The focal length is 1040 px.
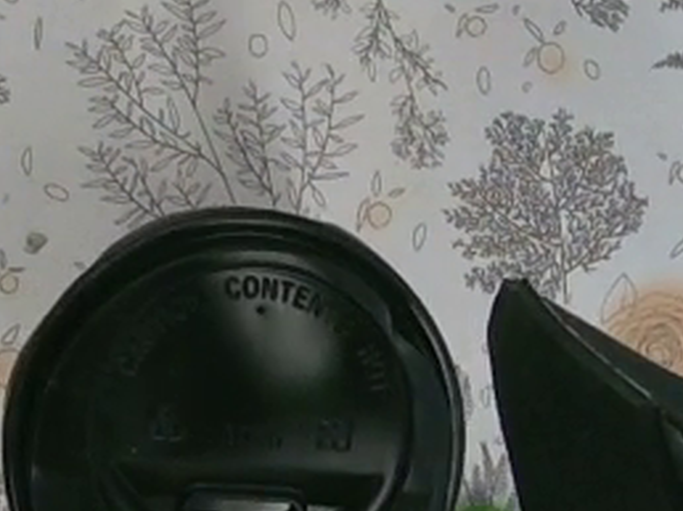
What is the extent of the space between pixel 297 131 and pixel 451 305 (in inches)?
2.80

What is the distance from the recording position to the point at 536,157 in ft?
1.071

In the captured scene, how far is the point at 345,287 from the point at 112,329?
0.043 meters

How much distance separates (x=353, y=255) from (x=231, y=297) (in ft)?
0.082

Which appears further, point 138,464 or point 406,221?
point 406,221

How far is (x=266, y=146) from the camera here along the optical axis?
0.306 meters

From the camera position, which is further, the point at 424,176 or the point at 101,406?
the point at 424,176

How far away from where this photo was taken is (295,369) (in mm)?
193

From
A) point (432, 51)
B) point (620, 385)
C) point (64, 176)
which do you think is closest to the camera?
point (620, 385)

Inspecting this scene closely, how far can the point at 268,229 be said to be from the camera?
0.196 meters

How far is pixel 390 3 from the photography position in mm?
311

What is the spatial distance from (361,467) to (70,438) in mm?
54

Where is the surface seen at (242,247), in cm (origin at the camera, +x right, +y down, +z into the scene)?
(-1.9, -0.2, 19.2)

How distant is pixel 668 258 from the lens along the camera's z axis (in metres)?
0.339

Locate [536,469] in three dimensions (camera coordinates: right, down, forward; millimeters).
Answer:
(24, 27, 135)

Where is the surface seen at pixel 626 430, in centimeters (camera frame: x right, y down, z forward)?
(2.7, 1.7, 10.5)

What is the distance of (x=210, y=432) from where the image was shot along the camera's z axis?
0.191 meters

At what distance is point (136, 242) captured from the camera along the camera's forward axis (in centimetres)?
19.3

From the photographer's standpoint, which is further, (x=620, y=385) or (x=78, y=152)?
(x=78, y=152)

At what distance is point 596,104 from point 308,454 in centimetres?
17.9

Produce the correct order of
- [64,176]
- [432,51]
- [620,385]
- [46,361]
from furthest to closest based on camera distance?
[432,51], [64,176], [46,361], [620,385]

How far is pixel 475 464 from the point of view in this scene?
331mm

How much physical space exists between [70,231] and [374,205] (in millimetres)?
91
